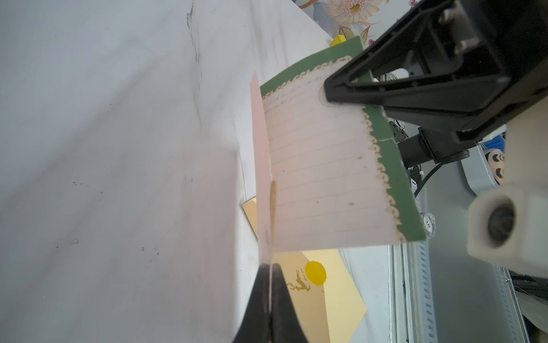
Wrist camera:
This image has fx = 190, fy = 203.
From the lens, the letter paper seen at (320,177) is about 12 cm away.
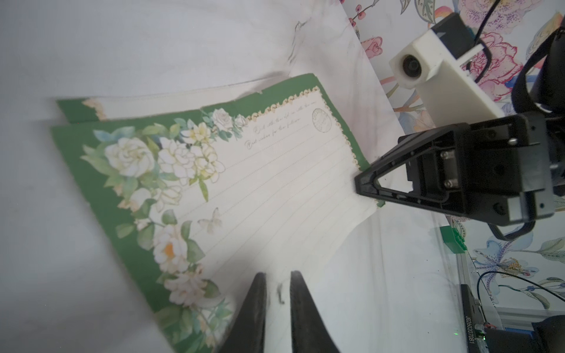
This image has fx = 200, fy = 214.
From the lens, the letter paper seen at (275,183) is about 13 cm away.
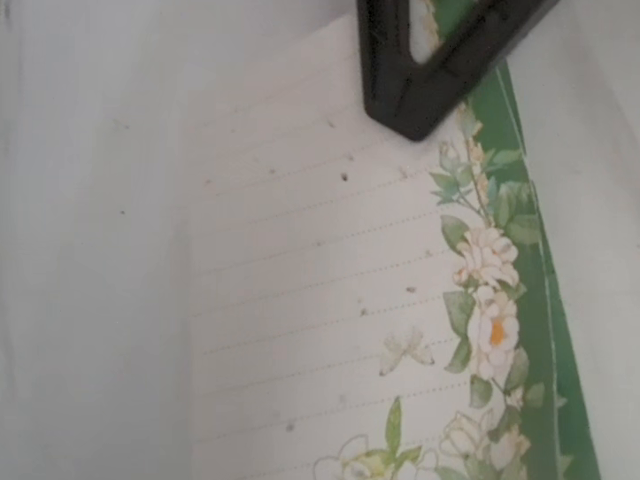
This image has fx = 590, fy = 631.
From the lens, the letter paper seen at (331,350) is about 14 cm away.
